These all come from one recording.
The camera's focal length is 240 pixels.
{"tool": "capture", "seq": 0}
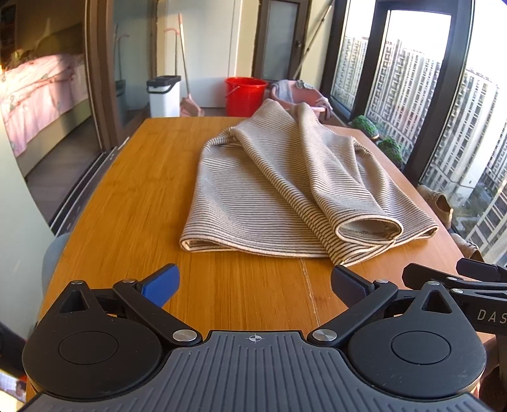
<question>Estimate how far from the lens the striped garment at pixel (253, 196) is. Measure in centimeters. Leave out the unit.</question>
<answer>28.9</answer>
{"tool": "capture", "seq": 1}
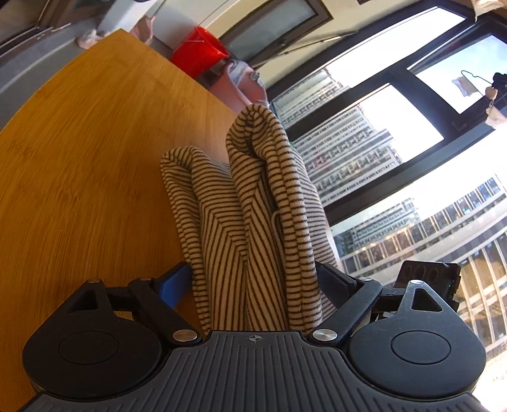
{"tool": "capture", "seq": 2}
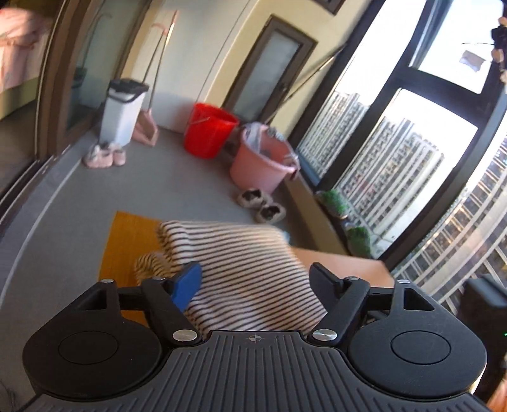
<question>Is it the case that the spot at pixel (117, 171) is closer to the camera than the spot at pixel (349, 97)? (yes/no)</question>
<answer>yes</answer>
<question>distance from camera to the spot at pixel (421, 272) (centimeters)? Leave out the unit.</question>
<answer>84.1</answer>
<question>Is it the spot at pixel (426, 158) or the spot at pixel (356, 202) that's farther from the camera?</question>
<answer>spot at pixel (356, 202)</answer>
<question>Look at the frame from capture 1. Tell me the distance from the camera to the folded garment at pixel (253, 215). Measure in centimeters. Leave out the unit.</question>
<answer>13.2</answer>
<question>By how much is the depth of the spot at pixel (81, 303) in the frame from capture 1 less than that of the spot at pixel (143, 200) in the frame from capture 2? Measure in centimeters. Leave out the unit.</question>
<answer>94.7</answer>
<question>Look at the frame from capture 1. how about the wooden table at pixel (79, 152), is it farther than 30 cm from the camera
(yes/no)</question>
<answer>no</answer>
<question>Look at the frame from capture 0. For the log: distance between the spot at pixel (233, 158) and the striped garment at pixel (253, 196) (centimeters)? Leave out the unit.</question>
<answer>9.1</answer>
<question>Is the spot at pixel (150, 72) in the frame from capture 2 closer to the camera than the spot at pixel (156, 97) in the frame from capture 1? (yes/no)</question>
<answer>no</answer>
